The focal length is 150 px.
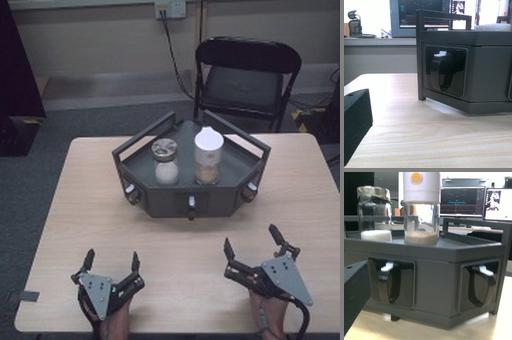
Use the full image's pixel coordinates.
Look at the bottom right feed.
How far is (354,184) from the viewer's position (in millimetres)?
1484

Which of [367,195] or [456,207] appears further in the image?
[456,207]

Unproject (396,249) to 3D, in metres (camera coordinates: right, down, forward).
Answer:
(-0.043, -0.009, 0.209)

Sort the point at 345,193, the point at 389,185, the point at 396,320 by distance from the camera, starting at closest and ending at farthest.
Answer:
the point at 396,320, the point at 345,193, the point at 389,185

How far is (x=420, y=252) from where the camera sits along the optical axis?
19.9 centimetres

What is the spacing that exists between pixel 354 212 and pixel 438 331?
1.596m

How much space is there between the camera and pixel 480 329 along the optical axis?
0.826 ft

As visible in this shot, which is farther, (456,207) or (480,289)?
(456,207)

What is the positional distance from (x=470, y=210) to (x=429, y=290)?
182.6 centimetres

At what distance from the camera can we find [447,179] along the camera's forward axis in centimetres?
347.2

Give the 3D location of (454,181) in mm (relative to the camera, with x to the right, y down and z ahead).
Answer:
(601, -1704, 3458)

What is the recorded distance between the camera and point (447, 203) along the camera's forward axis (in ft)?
6.269

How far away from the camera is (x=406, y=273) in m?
0.212

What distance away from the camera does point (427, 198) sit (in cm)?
22.4

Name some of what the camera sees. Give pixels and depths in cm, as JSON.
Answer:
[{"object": "stand", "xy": [436, 259], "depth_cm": 19.4}]

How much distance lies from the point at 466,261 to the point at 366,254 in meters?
0.144

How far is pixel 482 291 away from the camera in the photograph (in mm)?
206

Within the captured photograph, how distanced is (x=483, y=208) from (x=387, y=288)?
6.114 ft
